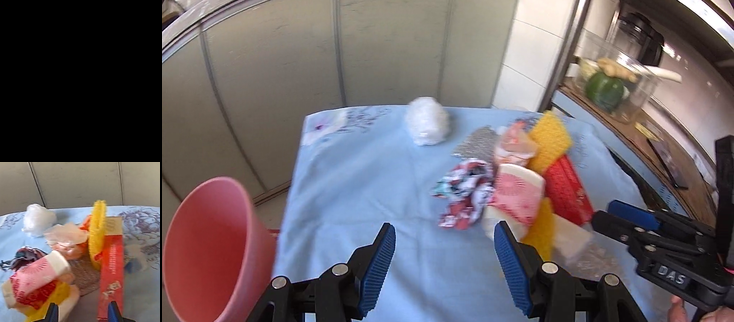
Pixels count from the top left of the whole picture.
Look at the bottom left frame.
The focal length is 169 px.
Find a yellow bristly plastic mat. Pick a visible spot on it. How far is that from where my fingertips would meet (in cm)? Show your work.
Where the fingertips would meet: at (84, 310), depth ≈ 12.9 cm
Yellow bristly plastic mat: at (98, 231), depth ≈ 17.4 cm
Ahead = object depth - fingertip depth = 17.4 - 12.9 = 4.5 cm
Right of the fingertips ≈ 1.5 cm
Down from the fingertips ≈ -6.9 cm
Straight-line distance = sqrt(ahead^2 + right^2 + down^2) = sqrt(4.5^2 + 1.5^2 + (-6.9)^2) = 8.4 cm
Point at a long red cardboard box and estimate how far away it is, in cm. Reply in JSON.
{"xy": [110, 280], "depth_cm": 17.2}
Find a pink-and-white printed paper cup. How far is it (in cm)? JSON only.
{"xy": [38, 280], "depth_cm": 17.8}
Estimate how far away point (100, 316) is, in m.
0.155
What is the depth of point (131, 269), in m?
0.228
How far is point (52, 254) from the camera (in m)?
0.208
